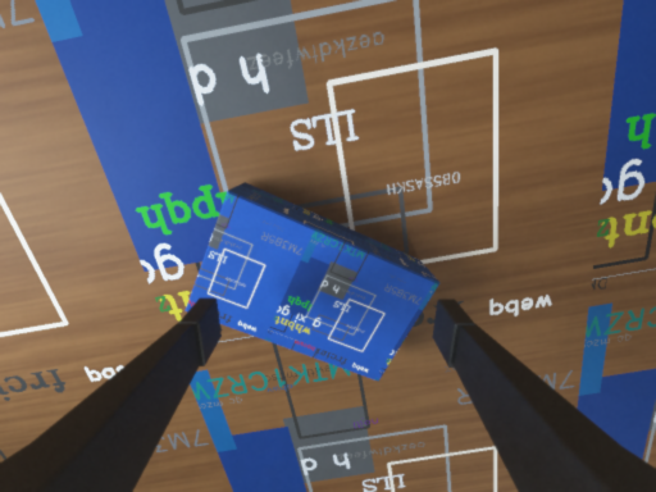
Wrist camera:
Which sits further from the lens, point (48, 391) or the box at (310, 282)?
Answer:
Point (48, 391)
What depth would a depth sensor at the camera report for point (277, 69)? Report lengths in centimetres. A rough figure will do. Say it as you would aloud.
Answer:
Thirteen centimetres
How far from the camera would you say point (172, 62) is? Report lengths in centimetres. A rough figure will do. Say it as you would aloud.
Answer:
Thirteen centimetres
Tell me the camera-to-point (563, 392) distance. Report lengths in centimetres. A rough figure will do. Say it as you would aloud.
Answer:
Nineteen centimetres
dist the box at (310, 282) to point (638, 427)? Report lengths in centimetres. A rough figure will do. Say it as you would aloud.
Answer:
Twenty-five centimetres
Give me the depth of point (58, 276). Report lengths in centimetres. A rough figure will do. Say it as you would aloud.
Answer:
Fifteen centimetres
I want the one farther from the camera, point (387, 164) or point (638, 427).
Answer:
Point (638, 427)
